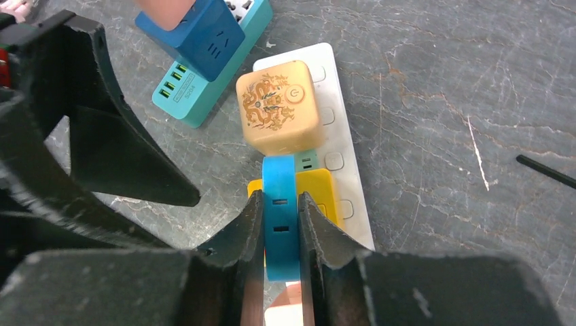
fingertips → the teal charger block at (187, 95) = 7.7 in
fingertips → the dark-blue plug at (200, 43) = 6.6 in
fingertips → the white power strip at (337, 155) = 4.5 in
